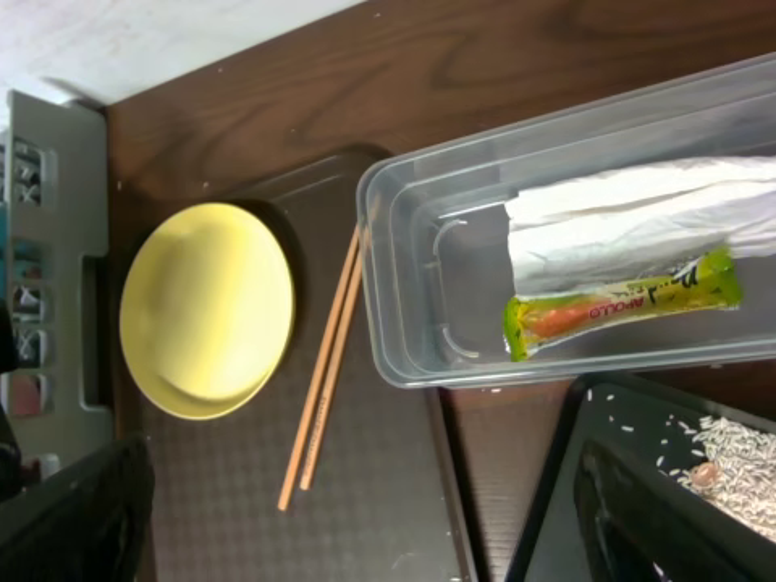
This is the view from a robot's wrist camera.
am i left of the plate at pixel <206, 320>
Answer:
no
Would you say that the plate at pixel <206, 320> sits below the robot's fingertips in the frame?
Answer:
No.
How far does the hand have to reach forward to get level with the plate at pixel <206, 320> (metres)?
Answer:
0.341 metres.
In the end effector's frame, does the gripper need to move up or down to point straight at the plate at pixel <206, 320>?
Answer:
Down.
